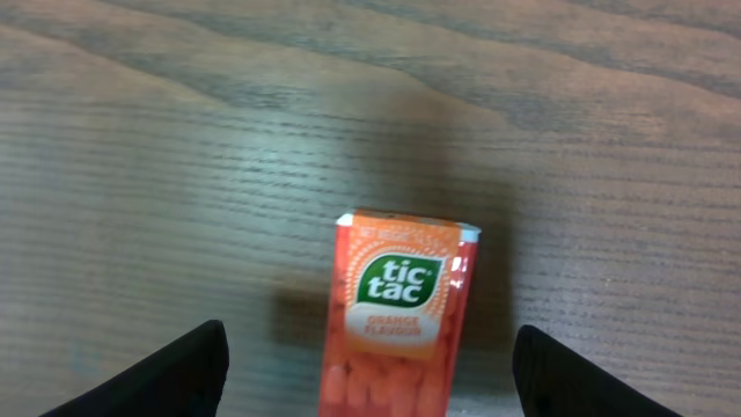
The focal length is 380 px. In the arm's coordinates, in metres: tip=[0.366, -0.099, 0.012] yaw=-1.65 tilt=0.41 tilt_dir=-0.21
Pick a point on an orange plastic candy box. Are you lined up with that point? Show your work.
Orange plastic candy box: at (405, 255)
Going straight down, the gripper lands at: (363, 340)
Offset right in the image ~ 0.010 m
Offset up in the image ~ 0.024 m
Image right, in the arm's axes = (cos(yaw), sin(yaw)) = (cos(-1.65), sin(-1.65)) = (-0.079, -0.997)
Image up, in the arm's axes = (-sin(yaw), cos(yaw)) = (0.997, -0.079)
Move = offset right * image right + offset up * image up = 0.010 * (-0.079, -0.997) + 0.024 * (0.997, -0.079) = (0.023, -0.012) m
Goal = tip + move = (0.366, -0.099) + (0.023, -0.012) = (0.389, -0.111) m
Length of the move = sqrt(0.023**2 + (-0.012)**2) = 0.026 m
Lined up (within 0.02 m)? 0.026 >= 0.02, so no
